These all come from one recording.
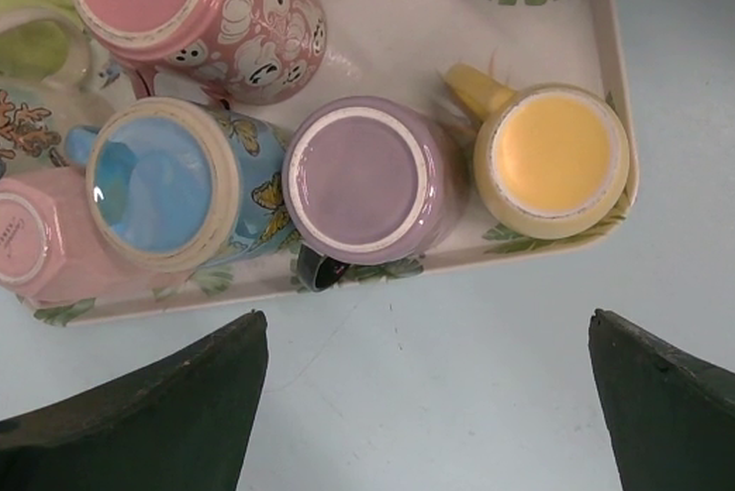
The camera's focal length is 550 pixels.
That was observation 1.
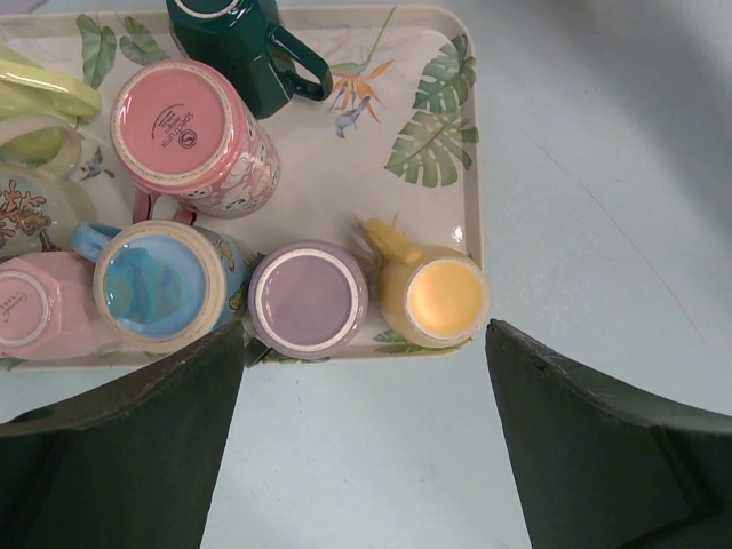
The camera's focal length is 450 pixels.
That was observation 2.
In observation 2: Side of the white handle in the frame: left.
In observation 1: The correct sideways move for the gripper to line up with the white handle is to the left.
